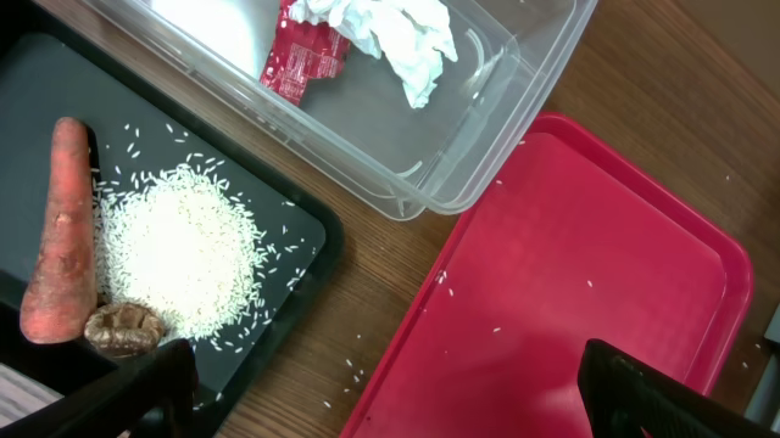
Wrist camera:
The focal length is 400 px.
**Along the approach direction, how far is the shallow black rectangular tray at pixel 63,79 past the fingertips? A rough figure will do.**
21 centimetres

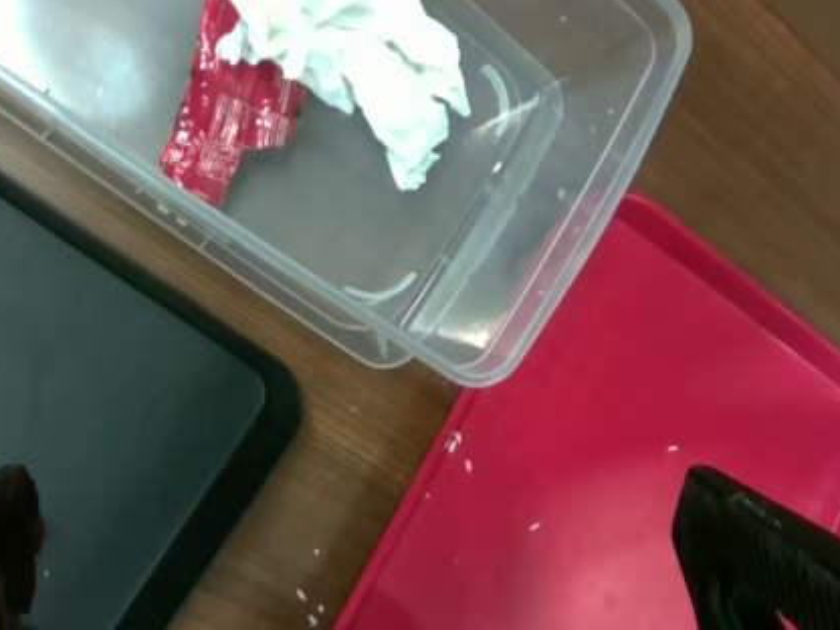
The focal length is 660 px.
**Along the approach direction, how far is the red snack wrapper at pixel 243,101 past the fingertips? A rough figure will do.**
23 centimetres

